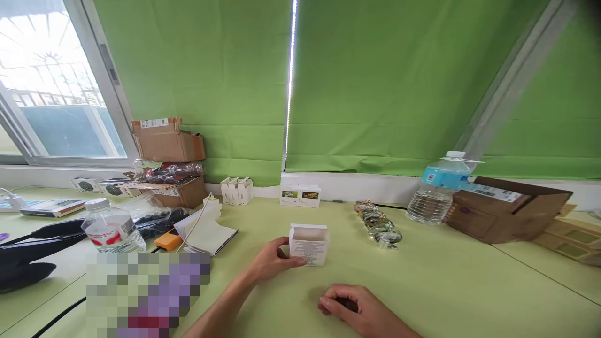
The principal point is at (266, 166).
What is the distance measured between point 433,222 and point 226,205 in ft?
2.500

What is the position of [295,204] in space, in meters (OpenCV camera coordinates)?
(0.117, 0.205, 0.595)

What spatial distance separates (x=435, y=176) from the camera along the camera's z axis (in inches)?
17.34

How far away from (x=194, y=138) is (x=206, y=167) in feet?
0.590

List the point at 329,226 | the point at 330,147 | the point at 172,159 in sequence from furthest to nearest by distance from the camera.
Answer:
the point at 330,147 > the point at 172,159 > the point at 329,226

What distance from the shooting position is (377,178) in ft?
2.016

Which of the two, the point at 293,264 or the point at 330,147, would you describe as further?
the point at 330,147

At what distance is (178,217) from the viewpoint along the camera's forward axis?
0.484 metres

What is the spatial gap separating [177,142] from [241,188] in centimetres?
33.3

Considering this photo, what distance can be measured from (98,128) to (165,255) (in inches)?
48.84

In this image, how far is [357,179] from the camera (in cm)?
62.1

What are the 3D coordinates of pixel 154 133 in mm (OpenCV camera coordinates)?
(-427, -163, 557)

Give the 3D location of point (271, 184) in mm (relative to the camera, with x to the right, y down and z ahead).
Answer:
(20, 104, 640)

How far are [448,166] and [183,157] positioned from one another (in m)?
0.870

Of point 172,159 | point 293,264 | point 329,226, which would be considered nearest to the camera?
point 293,264

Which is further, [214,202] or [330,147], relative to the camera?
[330,147]

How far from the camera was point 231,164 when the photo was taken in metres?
0.663

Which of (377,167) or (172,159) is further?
(377,167)

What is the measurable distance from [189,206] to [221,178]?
0.191 m

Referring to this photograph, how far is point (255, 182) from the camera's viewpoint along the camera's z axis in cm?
65.0

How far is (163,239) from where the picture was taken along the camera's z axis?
40.2 centimetres

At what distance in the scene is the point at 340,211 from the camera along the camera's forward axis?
0.564m

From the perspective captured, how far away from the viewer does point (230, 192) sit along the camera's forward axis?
595 millimetres
